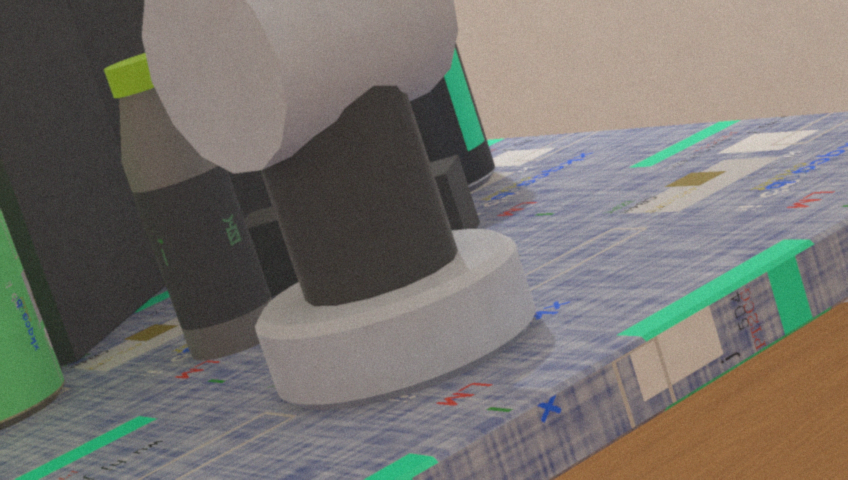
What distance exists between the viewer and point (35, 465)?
80.9cm

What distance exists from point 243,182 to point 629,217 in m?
0.302

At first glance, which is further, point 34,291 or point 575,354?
point 34,291

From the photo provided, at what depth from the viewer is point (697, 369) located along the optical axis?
73.2cm

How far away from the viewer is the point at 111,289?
100.5 cm

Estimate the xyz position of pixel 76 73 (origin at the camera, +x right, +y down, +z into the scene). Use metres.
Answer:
(-0.179, -0.086, 1.024)

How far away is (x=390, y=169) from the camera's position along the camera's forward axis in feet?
2.449

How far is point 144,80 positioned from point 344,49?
0.547 ft

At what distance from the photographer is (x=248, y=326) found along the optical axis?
88.3 centimetres

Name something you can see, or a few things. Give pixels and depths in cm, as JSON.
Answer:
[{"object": "bottle", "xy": [189, 222], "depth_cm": 86.9}]

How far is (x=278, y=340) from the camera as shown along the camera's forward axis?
753 millimetres

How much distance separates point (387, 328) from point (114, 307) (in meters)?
0.308

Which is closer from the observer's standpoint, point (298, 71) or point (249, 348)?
point (298, 71)

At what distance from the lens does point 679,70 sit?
3546 mm

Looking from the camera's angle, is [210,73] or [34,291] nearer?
[210,73]

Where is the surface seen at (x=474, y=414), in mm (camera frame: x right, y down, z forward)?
(18, 61, 692)

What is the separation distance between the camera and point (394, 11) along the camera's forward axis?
2.419 ft

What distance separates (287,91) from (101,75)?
370 millimetres
